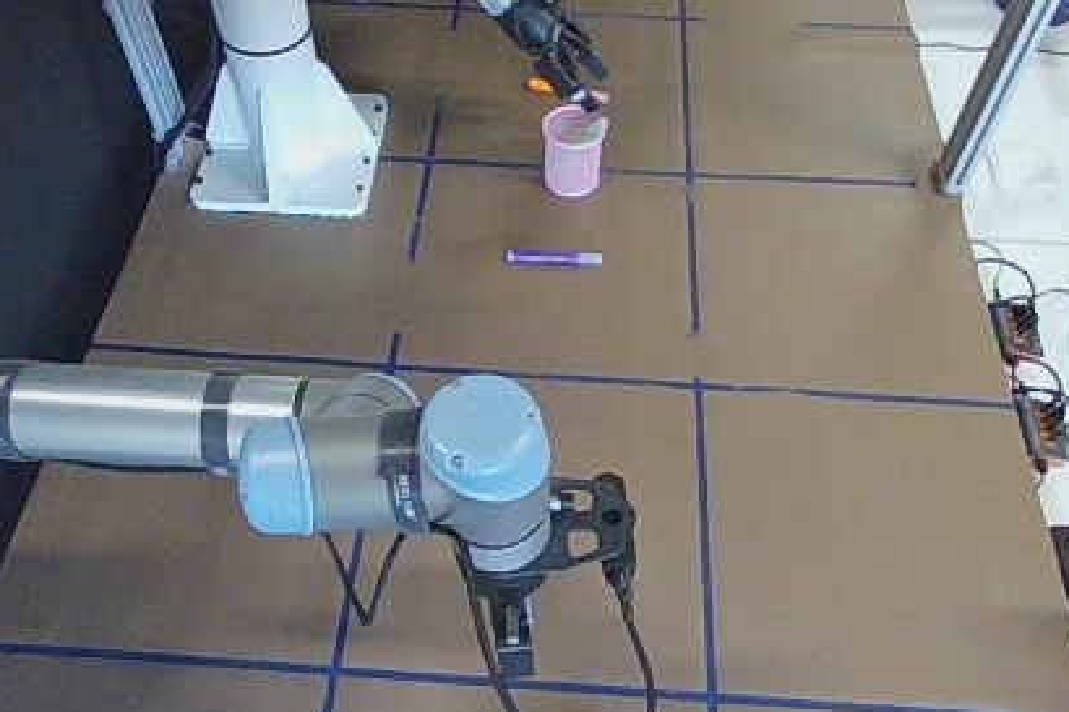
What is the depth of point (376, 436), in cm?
59.7
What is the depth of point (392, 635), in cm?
104.6
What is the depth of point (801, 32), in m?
1.671
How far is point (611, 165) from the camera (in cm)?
147.1
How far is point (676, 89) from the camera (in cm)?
158.2
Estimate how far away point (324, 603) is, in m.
1.061
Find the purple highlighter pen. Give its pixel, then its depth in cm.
(517, 254), 136.0 cm
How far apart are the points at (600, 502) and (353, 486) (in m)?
0.206
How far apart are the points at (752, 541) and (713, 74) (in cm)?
86.8
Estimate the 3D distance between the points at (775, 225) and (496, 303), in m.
0.431
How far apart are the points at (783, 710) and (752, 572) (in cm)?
15.7
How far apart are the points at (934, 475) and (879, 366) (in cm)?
17.1
